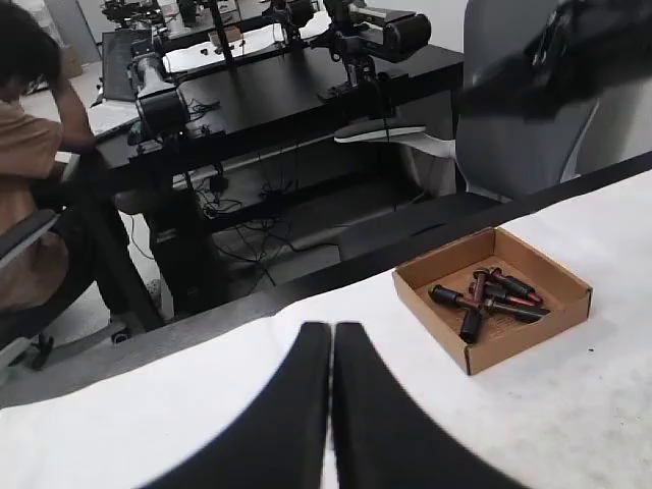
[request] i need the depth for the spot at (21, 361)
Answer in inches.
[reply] I'd estimate 64 in.
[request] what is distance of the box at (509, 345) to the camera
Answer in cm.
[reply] 50 cm or so.
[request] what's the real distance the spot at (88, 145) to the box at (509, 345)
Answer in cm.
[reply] Around 128 cm.
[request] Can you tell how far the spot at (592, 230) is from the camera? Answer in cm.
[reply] It's 65 cm away.
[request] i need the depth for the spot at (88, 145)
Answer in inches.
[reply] The depth is 55 in.
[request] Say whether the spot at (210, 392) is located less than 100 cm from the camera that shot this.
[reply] yes
